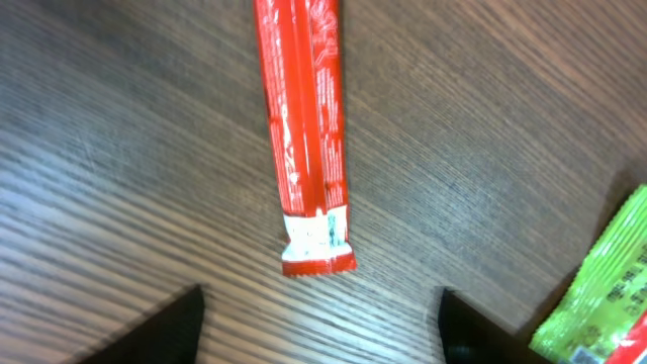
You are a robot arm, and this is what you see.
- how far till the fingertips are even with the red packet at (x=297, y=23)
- about 0.049 m
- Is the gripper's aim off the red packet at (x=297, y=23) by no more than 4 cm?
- no
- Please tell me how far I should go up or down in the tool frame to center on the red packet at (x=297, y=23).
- 0.074 m up
